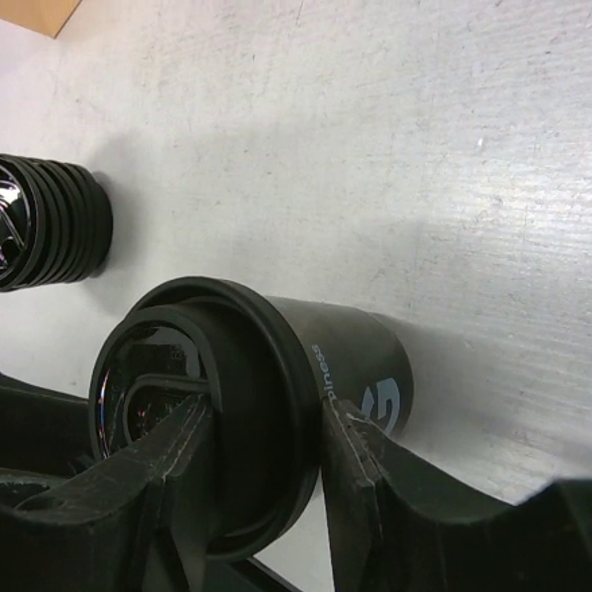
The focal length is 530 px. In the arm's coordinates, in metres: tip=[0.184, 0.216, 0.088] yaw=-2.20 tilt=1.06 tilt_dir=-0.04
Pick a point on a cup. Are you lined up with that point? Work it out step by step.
Cup: at (350, 370)
Where the gripper would land if it went straight down: (371, 368)
Error right in the image ≈ 0.007 m, after correcting for the viewing angle (in raw pixels, the point is left of the landing spot)
Error up in the image ≈ 0.003 m
Image right, in the arm's axes = (cos(yaw), sin(yaw)) = (cos(-2.20), sin(-2.20)) = (-0.589, -0.808)
Image up, in the arm's axes = (-sin(yaw), cos(yaw)) = (0.808, -0.589)
Move = error right × image right + error up × image up = 0.007 × (-0.589, -0.808) + 0.003 × (0.808, -0.589) = (-0.002, -0.007) m
Goal = tip + move = (0.184, 0.216) + (-0.002, -0.007) = (0.182, 0.209) m
Length of the move = √((-0.002)² + (-0.007)²) = 0.007 m
Lined up (within 0.02 m)? 0.007 < 0.02, so yes
